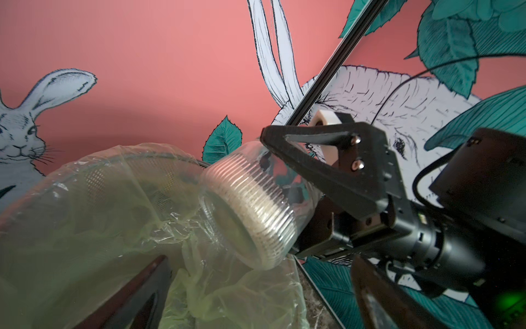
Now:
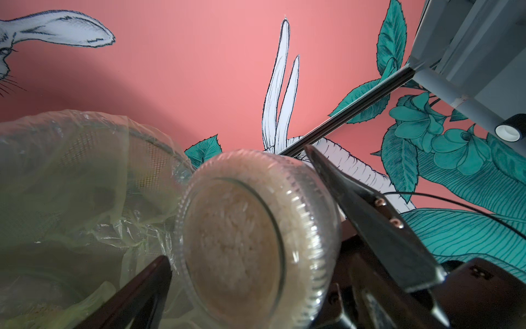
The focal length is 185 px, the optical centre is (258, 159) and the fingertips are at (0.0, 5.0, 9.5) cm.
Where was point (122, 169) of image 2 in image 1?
[138, 189]
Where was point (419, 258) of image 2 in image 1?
[362, 197]
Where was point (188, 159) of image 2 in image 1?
[198, 155]
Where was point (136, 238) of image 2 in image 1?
[184, 232]
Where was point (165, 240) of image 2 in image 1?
[206, 227]
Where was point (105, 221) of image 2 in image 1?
[156, 228]
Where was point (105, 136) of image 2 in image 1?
[107, 170]
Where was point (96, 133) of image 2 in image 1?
[99, 170]
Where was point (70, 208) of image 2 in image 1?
[123, 228]
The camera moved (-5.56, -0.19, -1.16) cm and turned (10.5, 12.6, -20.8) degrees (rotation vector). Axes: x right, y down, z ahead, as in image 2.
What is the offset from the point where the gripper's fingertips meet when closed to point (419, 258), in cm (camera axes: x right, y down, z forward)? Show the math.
Match in image 1: (362, 197)
Lens distortion: small
Without the rotation = (362, 197) rotated by (-10.5, -12.6, 20.8) degrees = (294, 256)
Disparity in x = 294 − 419 = -125 px
Pixels from centre = 294 − 258 = 36 px
Depth = (focal length × move right − pixels from centre × move ahead) / disparity = (185 × (-5.56) − 36 × (-1.16)) / (-125) = (-1028.6 − (-41.76)) / (-125) = -986.84 / (-125) = 7.9 cm
Right of the camera ≈ 6.9 cm
Down from the camera ≈ 4.0 cm
Offset = (right, down, depth) − fingertips = (6.9, 4.0, 7.9) − (0.0, 5.0, 9.5) = (6.9, -1.0, -1.6) cm
Would the fingertips close on that exact spot? no
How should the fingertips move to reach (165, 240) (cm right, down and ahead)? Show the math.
Match in image 1: (206, 227)
Lens distortion: small
Without the rotation = (206, 227) rotated by (-10.5, -12.6, 20.8) degrees = (119, 242)
Disparity in x = 119 − 165 = -46 px
Pixels from centre = 119 − 258 = -139 px
Depth = (focal length × move right − pixels from centre × move ahead) / disparity = (185 × (-5.56) − (-139) × (-1.16)) / (-46) = (-1028.6 − 161.24) / (-46) = -1189.84 / (-46) = 25.9 cm
Right of the camera ≈ -13.0 cm
Down from the camera ≈ 10.7 cm
Offset = (right, down, depth) − fingertips = (-13.0, 10.7, 25.9) − (0.0, 5.0, 9.5) = (-13.0, 5.7, 16.4) cm
Would the fingertips close on that exact spot? no
